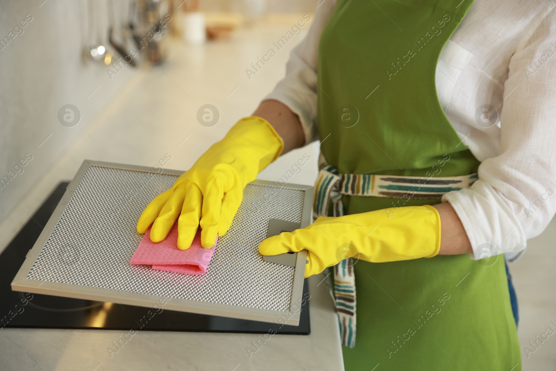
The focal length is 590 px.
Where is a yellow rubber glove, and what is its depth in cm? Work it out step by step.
Pixel: (362, 237)
Edges: (258, 250), (439, 228)
Apparent span = sqrt((439 - 258)^2 + (250 - 228)^2) = 182 px
Real span ≈ 28.6 cm
Depth = focal length * real span / apparent span = 590 * 28.6 / 182 = 92.7 cm
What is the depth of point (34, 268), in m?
0.806
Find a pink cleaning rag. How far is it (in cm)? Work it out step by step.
Pixel: (174, 254)
Edges: (135, 251), (212, 257)
Apparent span = sqrt((212 - 135)^2 + (257 - 251)^2) = 77 px
Real span ≈ 10.9 cm
Depth = focal length * real span / apparent span = 590 * 10.9 / 77 = 83.5 cm
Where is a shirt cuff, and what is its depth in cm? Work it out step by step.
Pixel: (488, 220)
Edges: (461, 190), (517, 256)
Apparent span = sqrt((517 - 461)^2 + (256 - 190)^2) = 87 px
Real span ≈ 13.5 cm
Depth = focal length * real span / apparent span = 590 * 13.5 / 87 = 91.6 cm
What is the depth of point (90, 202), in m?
0.925
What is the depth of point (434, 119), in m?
0.940
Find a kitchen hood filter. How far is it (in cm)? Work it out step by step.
Pixel: (114, 241)
Edges: (38, 239), (303, 263)
Apparent span = sqrt((303 - 38)^2 + (263 - 239)^2) = 266 px
Real span ≈ 38.1 cm
Depth = focal length * real span / apparent span = 590 * 38.1 / 266 = 84.5 cm
